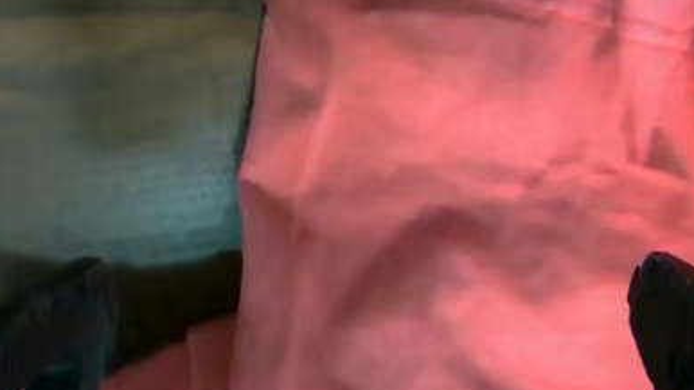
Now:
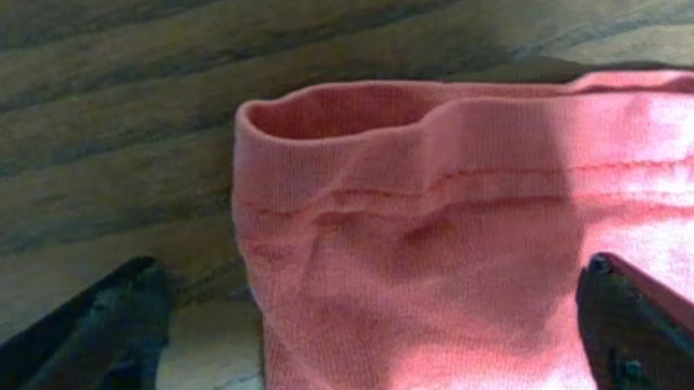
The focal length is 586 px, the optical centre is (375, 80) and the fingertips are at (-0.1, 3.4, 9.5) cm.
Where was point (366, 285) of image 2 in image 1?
[333, 14]
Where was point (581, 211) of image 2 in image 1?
[471, 5]
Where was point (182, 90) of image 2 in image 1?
out of view
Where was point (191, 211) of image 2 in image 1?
out of view
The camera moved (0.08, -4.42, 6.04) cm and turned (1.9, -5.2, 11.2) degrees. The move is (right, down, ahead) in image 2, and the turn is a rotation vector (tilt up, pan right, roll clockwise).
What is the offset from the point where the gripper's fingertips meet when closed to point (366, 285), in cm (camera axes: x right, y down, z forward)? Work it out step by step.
In image 1: (333, 14)
Lens distortion: small
With the camera's turn undone = (333, 14) rotated by (-1.9, 5.2, -11.2) degrees = (376, 38)
Parallax in y = 38 - 285 = -247 px
Pixels from centre = 38 - 80 = -42 px
Depth = (focal length * move down - pixels from centre * move ahead) / parallax = (586 * (-4.42) - (-42) * 6.04) / (-247) = (-2590.12 - (-253.68)) / (-247) = -2336.44 / (-247) = 9.5 cm
Right of the camera = (x - centre x) * depth / focal length = (366 - 375) * 9.5 / 586 = -0.1 cm
Down from the camera = (y - centre y) * depth / focal length = (285 - 80) * 9.5 / 586 = 3.3 cm
From the fingertips = (right, down, depth) - fingertips = (-0.1, 3.3, 9.5) - (-0.1, 3.4, 9.5) = (0.0, -0.1, 0.0) cm
If I closed now, would that point be between the fingertips? yes
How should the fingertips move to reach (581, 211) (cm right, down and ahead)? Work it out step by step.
In image 1: (471, 5)
Lens distortion: small
With the camera's turn undone = (471, 5) rotated by (-1.9, 5.2, -11.2) degrees = (511, 1)
Parallax in y = 1 - 211 = -210 px
Pixels from centre = 1 - 80 = -79 px
Depth = (focal length * move down - pixels from centre * move ahead) / parallax = (586 * (-4.42) - (-79) * 6.04) / (-210) = (-2590.12 - (-477.16)) / (-210) = -2112.96 / (-210) = 10.1 cm
Right of the camera = (x - centre x) * depth / focal length = (581 - 375) * 10.1 / 586 = 3.6 cm
Down from the camera = (y - centre y) * depth / focal length = (211 - 80) * 10.1 / 586 = 2.3 cm
From the fingertips = (right, down, depth) - fingertips = (3.6, 2.3, 10.1) - (-0.1, 3.4, 9.5) = (3.7, -1.1, 0.6) cm
If I closed now, would that point be between the fingertips? maybe
